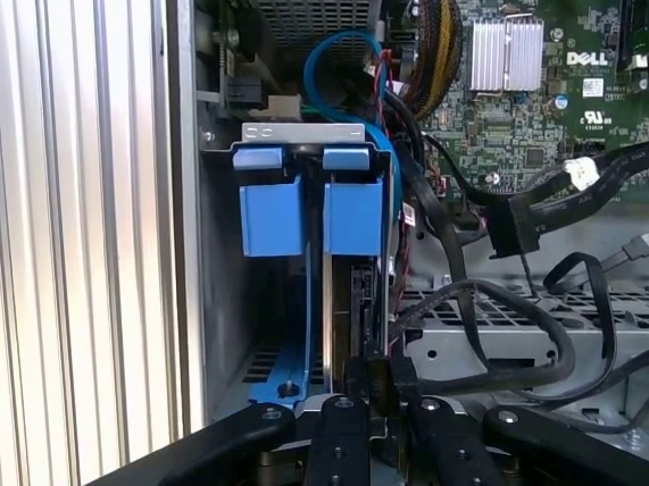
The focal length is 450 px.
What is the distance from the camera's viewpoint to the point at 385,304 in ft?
0.565

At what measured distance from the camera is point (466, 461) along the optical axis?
0.277ft

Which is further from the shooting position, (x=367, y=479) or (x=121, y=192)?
(x=121, y=192)

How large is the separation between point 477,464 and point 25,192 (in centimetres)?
35.7

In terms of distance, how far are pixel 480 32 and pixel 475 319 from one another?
0.179 meters

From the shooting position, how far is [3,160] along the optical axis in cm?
32.8

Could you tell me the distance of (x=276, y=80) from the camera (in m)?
0.230

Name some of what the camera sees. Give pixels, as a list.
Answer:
- black disk wire [382,382]

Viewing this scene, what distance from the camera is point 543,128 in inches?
11.21

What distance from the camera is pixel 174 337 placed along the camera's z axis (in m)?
0.339

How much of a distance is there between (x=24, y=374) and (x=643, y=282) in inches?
18.24

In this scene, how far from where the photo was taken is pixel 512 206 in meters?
0.107

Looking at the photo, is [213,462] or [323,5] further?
[323,5]

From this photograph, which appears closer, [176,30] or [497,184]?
[176,30]

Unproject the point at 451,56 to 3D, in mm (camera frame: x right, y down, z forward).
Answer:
(61, -89, 210)

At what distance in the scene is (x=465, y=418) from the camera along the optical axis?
0.352 feet

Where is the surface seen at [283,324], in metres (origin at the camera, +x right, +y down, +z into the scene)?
(-0.026, 0.051, 0.287)

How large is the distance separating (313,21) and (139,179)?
190 mm
